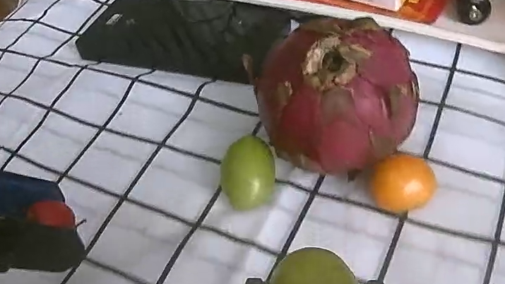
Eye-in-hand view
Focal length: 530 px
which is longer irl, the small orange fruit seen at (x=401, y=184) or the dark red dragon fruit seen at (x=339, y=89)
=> dark red dragon fruit
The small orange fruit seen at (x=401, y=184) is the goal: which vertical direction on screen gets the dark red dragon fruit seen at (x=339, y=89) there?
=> down
